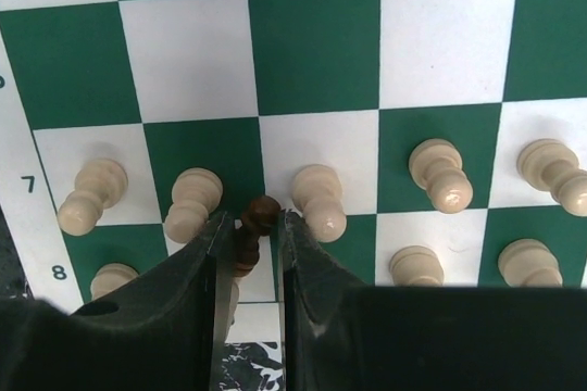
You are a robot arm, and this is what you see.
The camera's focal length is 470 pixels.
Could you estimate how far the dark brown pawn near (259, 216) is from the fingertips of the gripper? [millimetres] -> approximately 5 mm
